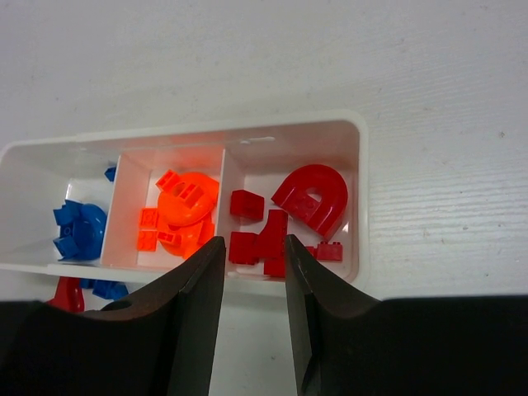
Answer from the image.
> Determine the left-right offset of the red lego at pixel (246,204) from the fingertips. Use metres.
0.007 metres left
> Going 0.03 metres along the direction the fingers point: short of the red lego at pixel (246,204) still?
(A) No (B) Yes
(B)
